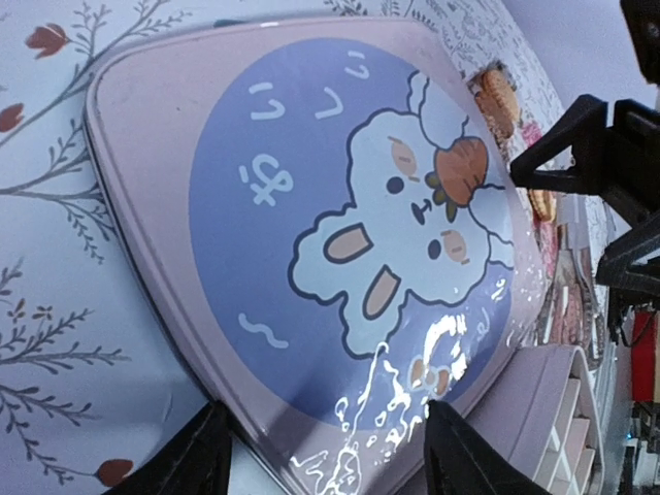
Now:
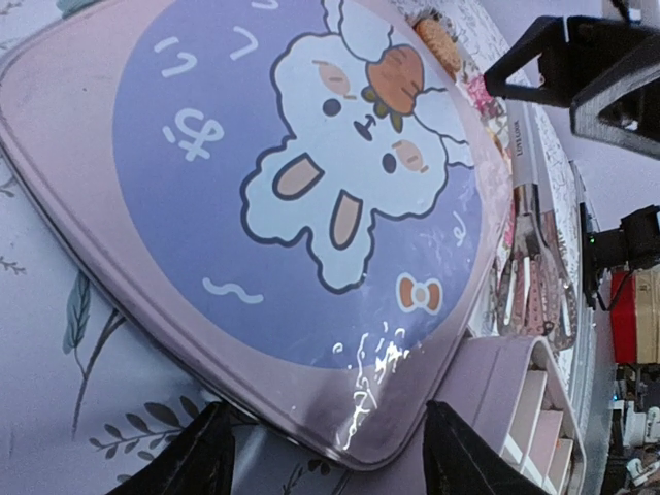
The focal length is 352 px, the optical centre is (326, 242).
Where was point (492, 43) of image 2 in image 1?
[540, 87]
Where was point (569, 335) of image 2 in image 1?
[596, 358]
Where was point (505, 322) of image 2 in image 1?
[544, 342]
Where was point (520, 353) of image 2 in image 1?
[564, 357]
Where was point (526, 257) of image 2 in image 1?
[564, 286]
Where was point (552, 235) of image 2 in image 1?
[587, 269]
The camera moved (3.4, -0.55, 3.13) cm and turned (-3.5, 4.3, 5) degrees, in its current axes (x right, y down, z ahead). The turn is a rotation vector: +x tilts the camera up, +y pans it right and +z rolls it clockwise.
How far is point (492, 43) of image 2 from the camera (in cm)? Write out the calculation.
In image 1: (540, 87)
Lens distortion: too large to triangulate
Depth ≈ 38.2 cm
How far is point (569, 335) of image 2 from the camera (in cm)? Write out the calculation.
In image 1: (596, 358)
Lens distortion: too large to triangulate
Depth ≈ 20.6 cm
